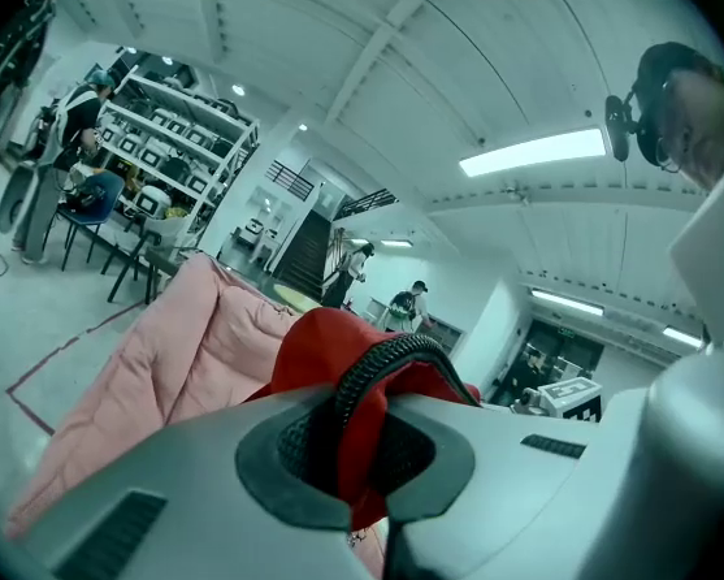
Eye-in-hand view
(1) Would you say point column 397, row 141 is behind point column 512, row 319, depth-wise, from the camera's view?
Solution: No
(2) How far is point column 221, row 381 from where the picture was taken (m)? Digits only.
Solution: 0.43
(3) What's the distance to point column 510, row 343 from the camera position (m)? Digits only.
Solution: 3.91
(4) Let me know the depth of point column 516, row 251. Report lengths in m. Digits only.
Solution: 2.89
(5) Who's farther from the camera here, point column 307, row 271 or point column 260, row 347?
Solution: point column 307, row 271
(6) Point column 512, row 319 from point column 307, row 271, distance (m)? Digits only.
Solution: 5.07
